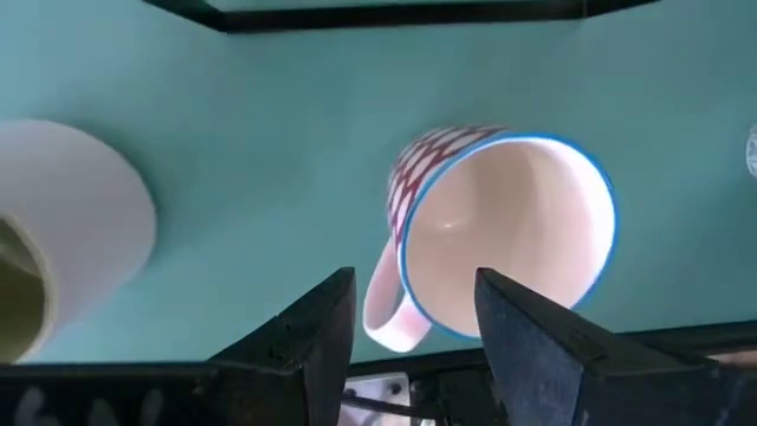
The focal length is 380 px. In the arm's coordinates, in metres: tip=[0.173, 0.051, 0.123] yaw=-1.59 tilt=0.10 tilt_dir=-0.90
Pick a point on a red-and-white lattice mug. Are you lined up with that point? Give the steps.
Red-and-white lattice mug: at (503, 231)
Spot straight below the gripper: (406, 252)
Error right in the picture ≈ 0.060 m
Error up in the picture ≈ -0.016 m (as if seen from straight overhead; perspective puts the point's pixel above the landing spot)
Picture right, in the arm's axes = (cos(yaw), sin(yaw)) = (cos(-1.59), sin(-1.59)) = (-0.019, -1.000)
Picture up, in the arm's axes = (-sin(yaw), cos(yaw)) = (1.000, -0.019)
Move = error right × picture right + error up × picture up = 0.060 × (-0.019, -1.000) + (-0.016) × (1.000, -0.019) = (-0.017, -0.060) m
New position = tip + move = (0.173, 0.051) + (-0.017, -0.060) = (0.156, -0.009) m
Length of the move = √((-0.017)² + (-0.060)²) = 0.062 m
Lined up (within 0.02 m)? 0.062 ≥ 0.02, so no
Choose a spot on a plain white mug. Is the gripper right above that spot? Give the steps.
Plain white mug: at (65, 238)
Spot straight below the gripper: (406, 252)
Error right in the picture ≈ -0.132 m
Error up in the picture ≈ -0.001 m
Picture right, in the arm's axes = (cos(yaw), sin(yaw)) = (cos(-1.59), sin(-1.59)) = (-0.019, -1.000)
Picture up, in the arm's axes = (-sin(yaw), cos(yaw)) = (1.000, -0.019)
Move = error right × picture right + error up × picture up = -0.132 × (-0.019, -1.000) + (-0.001) × (1.000, -0.019) = (0.002, 0.132) m
New position = tip + move = (0.173, 0.051) + (0.002, 0.132) = (0.175, 0.183) m
Length of the move = √(0.002² + 0.132²) = 0.132 m
Lined up (within 0.02 m)? 0.132 ≥ 0.02, so no
